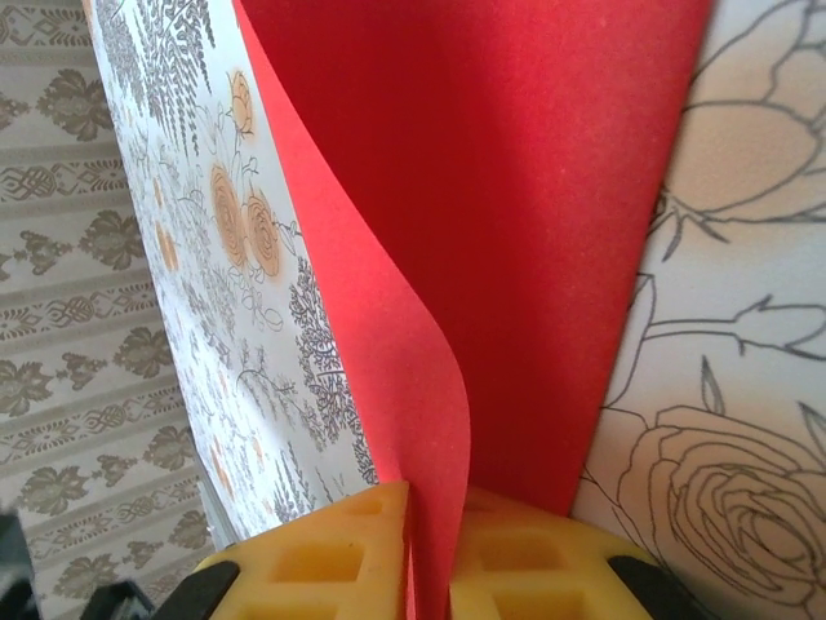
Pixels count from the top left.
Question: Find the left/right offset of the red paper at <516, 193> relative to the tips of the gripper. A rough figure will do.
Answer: Right by 1 cm

